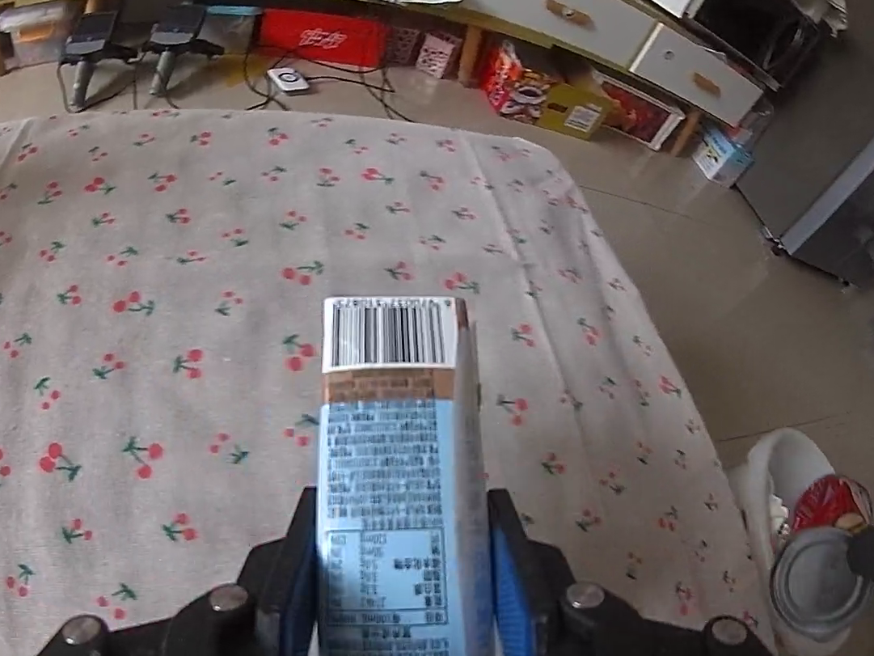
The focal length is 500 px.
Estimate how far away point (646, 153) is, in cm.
121.2
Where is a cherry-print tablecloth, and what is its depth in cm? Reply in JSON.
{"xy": [102, 357], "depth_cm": 17.8}
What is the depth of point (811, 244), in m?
1.144
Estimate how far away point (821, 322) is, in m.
1.155
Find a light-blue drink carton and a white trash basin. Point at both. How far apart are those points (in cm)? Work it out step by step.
Light-blue drink carton: pixel (397, 518), depth ≈ 9.8 cm
White trash basin: pixel (769, 462), depth ≈ 28.4 cm
Difference in the image plane ≈ 26.7 cm
Depth difference = 28.4 − 9.8 = 18.6 cm
Distance = √(difference in the image plane² + depth difference²) = √(26.7² + 18.6²) = 32.5 cm
